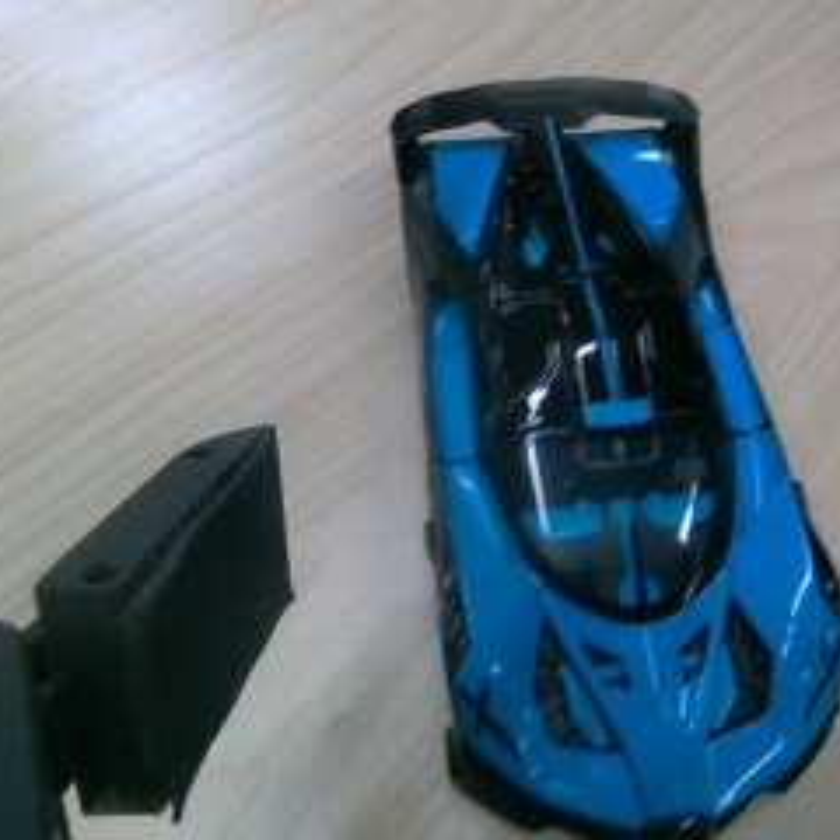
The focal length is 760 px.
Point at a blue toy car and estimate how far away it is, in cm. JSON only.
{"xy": [645, 628], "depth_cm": 12.2}
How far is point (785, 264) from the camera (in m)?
0.192
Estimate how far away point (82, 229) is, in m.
0.188
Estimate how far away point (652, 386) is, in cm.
13.8
